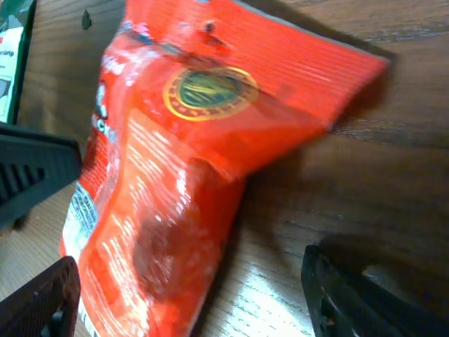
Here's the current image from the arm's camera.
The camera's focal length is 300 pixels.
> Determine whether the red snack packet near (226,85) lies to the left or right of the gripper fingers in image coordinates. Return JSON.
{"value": "right"}
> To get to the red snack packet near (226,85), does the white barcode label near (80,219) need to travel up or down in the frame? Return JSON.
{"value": "up"}
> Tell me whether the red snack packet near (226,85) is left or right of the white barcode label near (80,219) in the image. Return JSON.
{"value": "right"}
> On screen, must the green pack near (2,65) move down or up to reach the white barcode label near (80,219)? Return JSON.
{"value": "down"}
